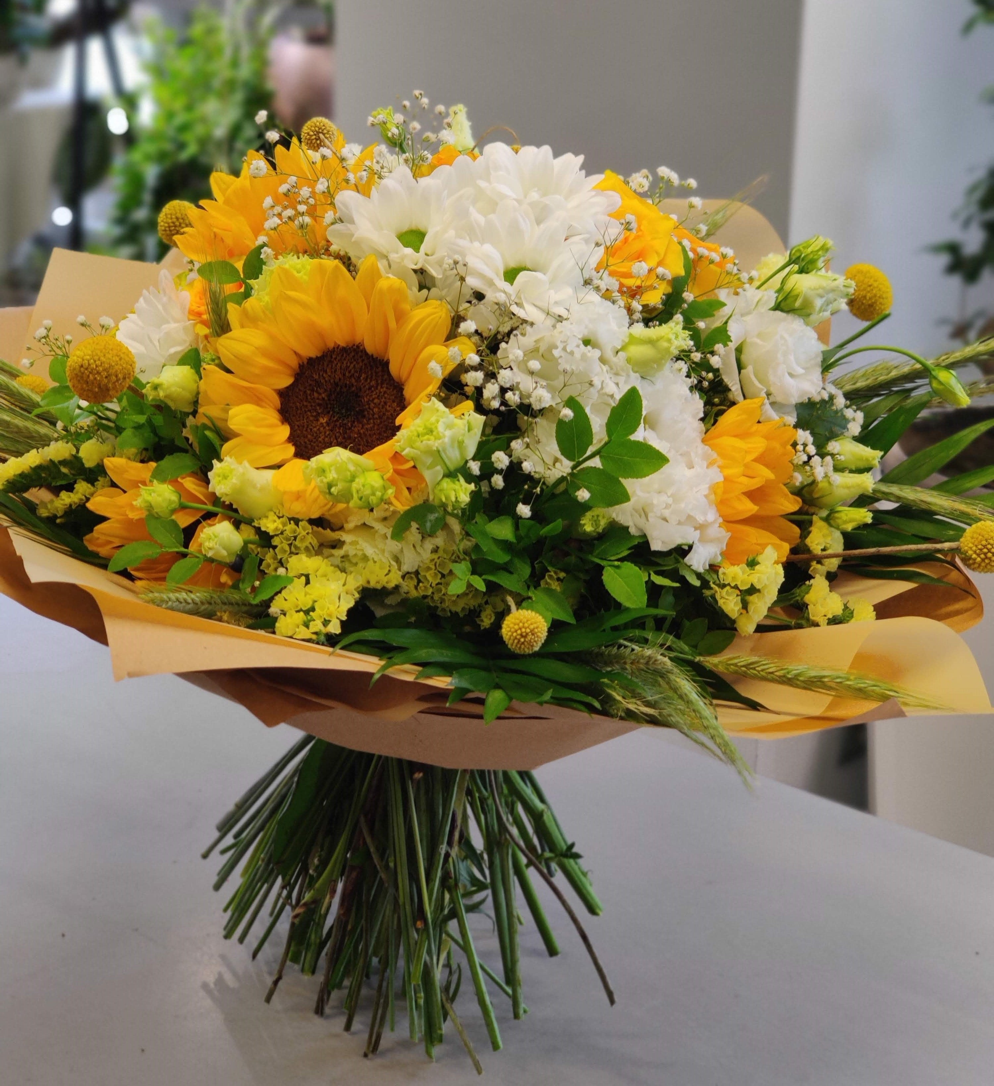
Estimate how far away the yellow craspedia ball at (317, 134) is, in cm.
69.7
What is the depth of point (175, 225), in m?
0.740
